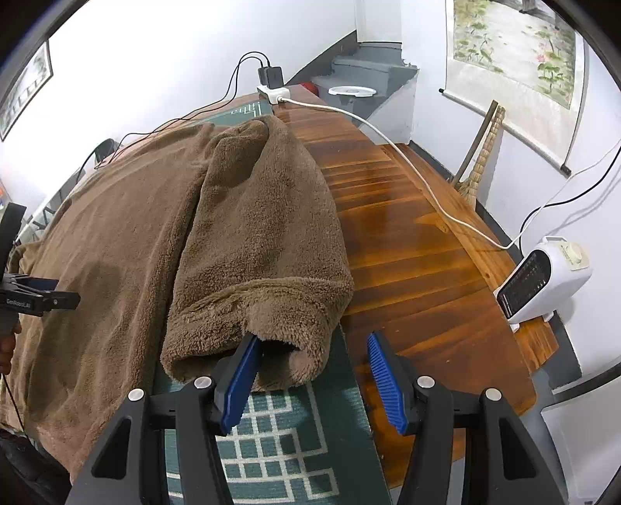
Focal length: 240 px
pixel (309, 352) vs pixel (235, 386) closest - pixel (235, 386)
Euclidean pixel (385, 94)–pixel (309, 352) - 144.5 centimetres
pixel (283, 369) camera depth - 10.8 centimetres
